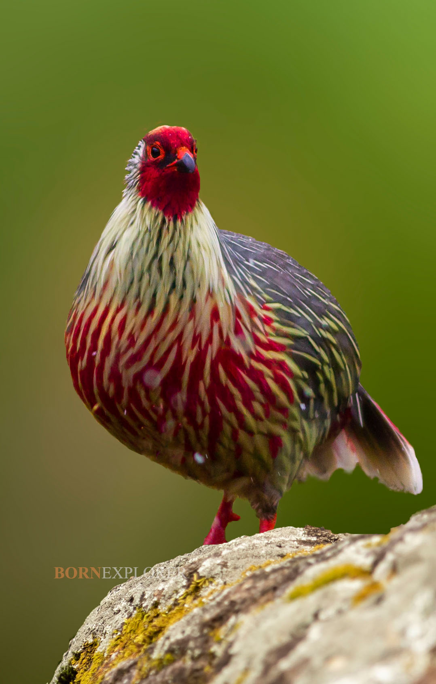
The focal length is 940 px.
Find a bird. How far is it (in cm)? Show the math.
Location: (219, 351)
Endpoints: (113, 214), (407, 491)
Size in pixels = √((407 − 113)² + (491 − 214)²) = 404 px
Real size ≈ 27.0 cm
Distance from the camera = focal length × real size / size in pixels = 940 × 27.0 / 404 = 62.8 cm
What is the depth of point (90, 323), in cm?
62.7
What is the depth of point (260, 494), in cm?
67.4
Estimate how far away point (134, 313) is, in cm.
60.9
